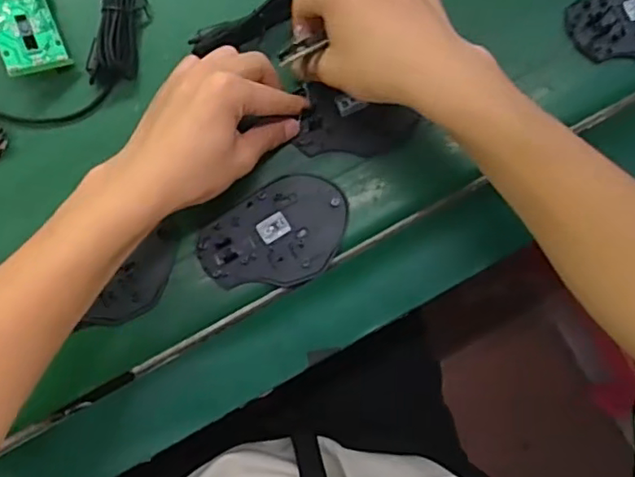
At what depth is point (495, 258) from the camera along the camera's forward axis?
0.453 m

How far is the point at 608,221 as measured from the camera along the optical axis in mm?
358

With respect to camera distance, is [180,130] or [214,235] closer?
[180,130]

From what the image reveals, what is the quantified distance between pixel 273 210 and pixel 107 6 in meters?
0.201

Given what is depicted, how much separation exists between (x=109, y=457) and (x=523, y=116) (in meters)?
0.350

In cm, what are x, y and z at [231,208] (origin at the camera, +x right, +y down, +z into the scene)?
(-6.4, -2.2, 44.5)

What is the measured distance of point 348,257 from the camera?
44.7 cm

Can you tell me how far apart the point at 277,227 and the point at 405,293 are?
0.103 m

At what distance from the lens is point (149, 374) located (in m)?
0.435

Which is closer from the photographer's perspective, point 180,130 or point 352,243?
point 180,130

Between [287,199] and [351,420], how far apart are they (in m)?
0.240

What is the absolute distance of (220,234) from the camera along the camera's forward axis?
441 mm

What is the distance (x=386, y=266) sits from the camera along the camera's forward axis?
0.448m

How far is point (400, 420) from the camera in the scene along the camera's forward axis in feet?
1.914

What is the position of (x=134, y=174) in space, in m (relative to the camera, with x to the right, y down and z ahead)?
(-0.110, -0.039, 0.360)

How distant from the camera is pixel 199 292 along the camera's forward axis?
43.7 centimetres

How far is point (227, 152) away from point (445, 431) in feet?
1.265

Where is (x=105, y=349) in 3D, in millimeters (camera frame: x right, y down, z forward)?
(-152, 78, 430)

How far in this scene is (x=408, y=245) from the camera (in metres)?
0.452

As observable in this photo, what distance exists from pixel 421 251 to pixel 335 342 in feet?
0.300
